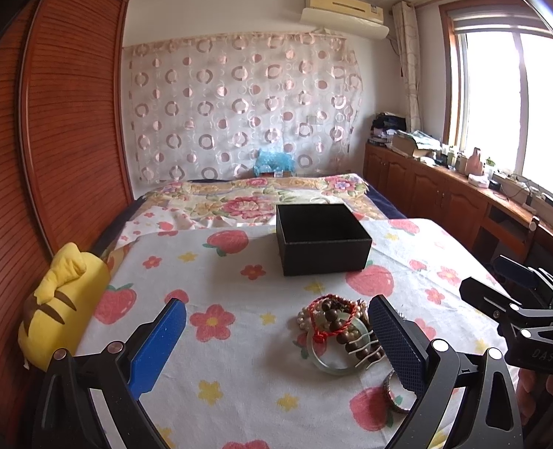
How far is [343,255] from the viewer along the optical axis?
309mm

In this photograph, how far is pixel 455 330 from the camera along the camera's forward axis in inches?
8.22

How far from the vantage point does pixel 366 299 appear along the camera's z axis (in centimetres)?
27.7

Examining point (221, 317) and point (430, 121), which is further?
point (430, 121)

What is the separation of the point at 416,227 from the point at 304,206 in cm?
27.6

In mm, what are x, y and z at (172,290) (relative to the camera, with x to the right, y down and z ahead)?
(-146, 91, 288)

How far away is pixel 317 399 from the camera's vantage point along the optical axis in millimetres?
163

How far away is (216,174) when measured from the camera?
2129 mm

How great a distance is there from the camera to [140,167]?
6.335ft

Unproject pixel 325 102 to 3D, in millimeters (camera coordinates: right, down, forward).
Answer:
(469, -1172, 1930)

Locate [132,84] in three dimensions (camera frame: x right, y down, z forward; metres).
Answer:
(-1.364, -1.354, 1.528)

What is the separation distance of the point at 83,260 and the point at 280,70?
2.082 m

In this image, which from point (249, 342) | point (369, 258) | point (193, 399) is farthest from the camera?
point (369, 258)

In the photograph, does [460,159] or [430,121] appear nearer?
[460,159]

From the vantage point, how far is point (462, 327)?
210 mm

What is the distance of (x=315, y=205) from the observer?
0.404 meters

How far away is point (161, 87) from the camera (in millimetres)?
1629

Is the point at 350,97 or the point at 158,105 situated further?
the point at 350,97

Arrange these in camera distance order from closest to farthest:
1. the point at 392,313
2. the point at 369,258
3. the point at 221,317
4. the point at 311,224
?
the point at 392,313
the point at 221,317
the point at 369,258
the point at 311,224

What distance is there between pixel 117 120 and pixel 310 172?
1787mm

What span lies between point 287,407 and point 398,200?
6.480 feet

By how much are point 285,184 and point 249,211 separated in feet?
1.351

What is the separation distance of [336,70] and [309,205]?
2075 mm
